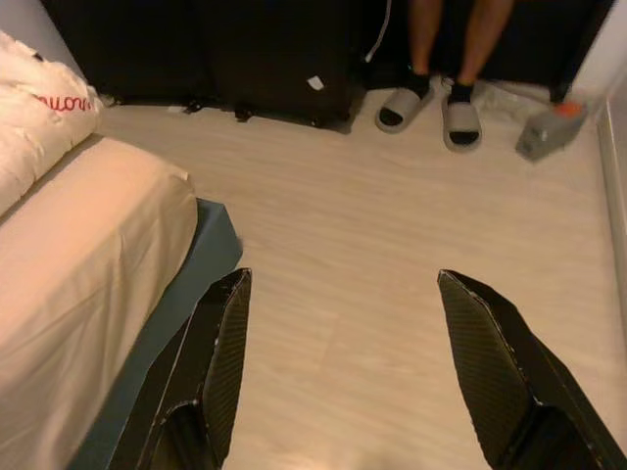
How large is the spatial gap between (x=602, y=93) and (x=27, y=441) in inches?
61.15

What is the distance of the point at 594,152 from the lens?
113.7 centimetres

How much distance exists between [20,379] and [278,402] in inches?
17.55

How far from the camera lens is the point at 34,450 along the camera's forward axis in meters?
0.513

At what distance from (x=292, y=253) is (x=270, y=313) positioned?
0.548 feet

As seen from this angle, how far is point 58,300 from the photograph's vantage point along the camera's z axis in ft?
1.708

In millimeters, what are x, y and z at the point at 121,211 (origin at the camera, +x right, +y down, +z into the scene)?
(-291, -30, 607)

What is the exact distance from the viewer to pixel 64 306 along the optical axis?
0.525 meters

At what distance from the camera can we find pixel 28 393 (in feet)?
1.621

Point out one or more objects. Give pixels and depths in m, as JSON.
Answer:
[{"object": "bed", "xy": [88, 255], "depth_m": 0.557}]

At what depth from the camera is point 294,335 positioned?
2.840 feet

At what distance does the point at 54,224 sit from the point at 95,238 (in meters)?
0.070

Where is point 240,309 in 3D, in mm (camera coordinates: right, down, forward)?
(-18, 19, 97)

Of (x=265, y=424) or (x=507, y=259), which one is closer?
(x=265, y=424)

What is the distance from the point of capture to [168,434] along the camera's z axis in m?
0.063

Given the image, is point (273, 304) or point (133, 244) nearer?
point (133, 244)

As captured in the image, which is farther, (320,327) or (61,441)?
(320,327)

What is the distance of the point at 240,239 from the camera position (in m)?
1.029
